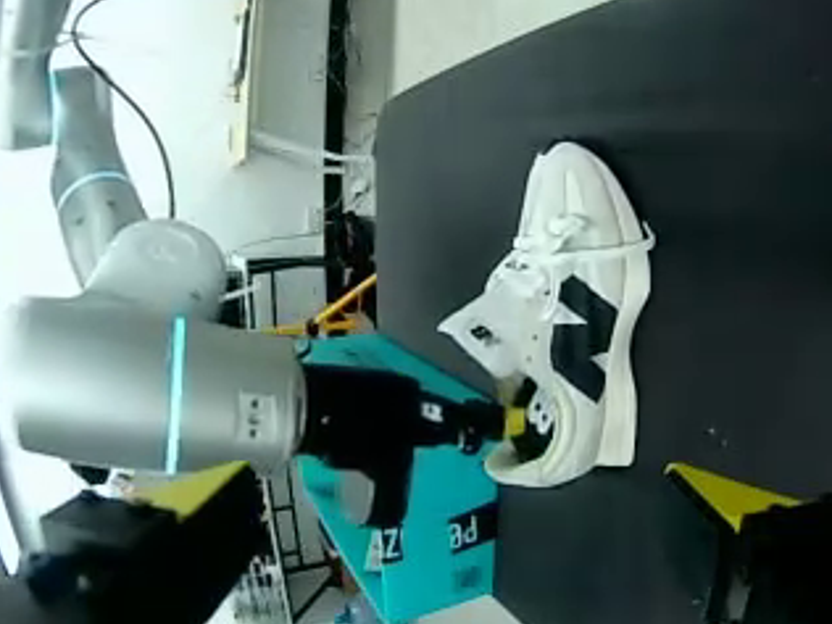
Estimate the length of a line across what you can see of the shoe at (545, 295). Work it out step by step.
True size ~ 28.2 cm
Opposite edges: (529, 486), (559, 142)
Size in pixels = sqrt((559 - 529)**2 + (486 - 142)**2) = 345 px
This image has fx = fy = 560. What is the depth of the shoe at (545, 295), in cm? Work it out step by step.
Depth = focal length * true size / size in pixels = 560 * 28.2 / 345 = 45.8 cm
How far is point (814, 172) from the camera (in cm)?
29.1
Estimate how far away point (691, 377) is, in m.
0.393
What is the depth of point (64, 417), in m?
0.244
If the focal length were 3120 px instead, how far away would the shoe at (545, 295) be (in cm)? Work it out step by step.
Depth = focal length * true size / size in pixels = 3120 * 28.2 / 345 = 255.0 cm
